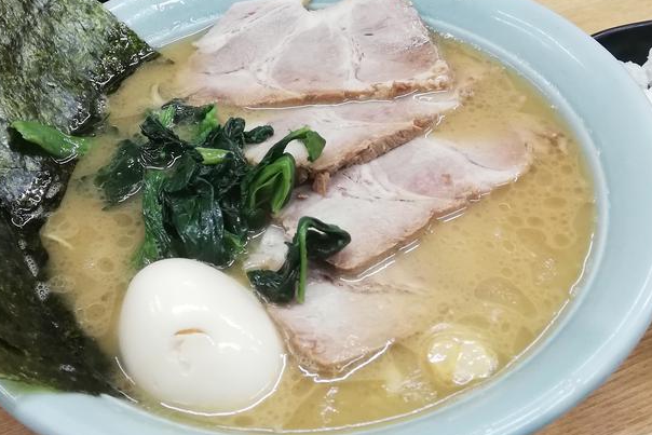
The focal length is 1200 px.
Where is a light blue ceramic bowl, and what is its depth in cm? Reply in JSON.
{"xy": [525, 382], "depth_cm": 34.9}
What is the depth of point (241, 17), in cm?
49.4
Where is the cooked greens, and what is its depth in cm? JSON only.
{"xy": [206, 185], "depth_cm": 42.4}
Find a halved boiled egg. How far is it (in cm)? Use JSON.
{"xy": [198, 338], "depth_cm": 36.7}
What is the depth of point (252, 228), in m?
0.421
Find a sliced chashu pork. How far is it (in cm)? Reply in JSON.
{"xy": [314, 53], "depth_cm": 48.4}
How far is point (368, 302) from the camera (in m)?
0.395
